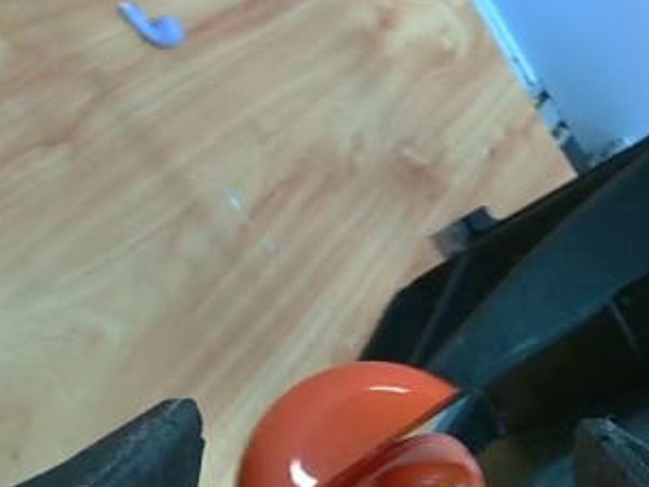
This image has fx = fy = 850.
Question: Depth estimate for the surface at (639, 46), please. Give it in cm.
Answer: 68.9 centimeters

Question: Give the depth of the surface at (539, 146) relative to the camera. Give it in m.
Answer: 0.650 meters

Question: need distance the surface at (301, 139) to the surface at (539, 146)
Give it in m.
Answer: 0.238 meters

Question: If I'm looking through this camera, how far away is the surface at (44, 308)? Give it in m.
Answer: 0.370 meters

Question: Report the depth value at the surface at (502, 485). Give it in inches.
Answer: 6.7 inches

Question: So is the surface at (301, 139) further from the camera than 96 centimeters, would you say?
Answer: No

